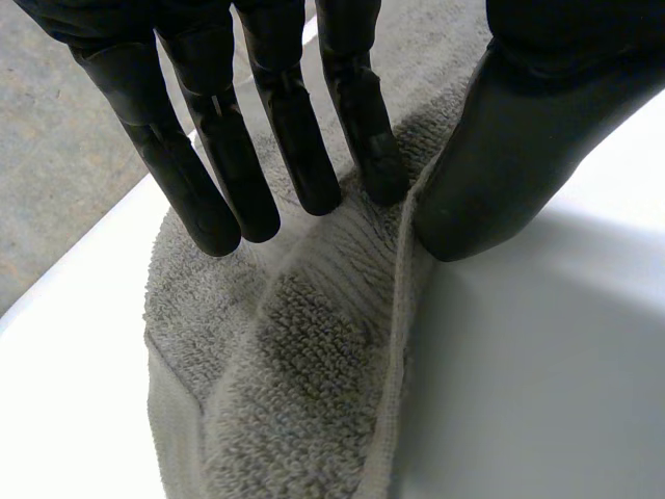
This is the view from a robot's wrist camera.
Is the surface at 61,260 nearer than 30 cm to the camera or not? (Y/N) Answer: N
Is the surface at 64,216 nearer than 29 cm to the camera or not? (Y/N) Answer: N
Is the surface at 49,112 nearer than 25 cm to the camera or not? (Y/N) Answer: N
Is the surface at 148,176 nearer than 50 cm to the camera or not? (Y/N) Answer: N
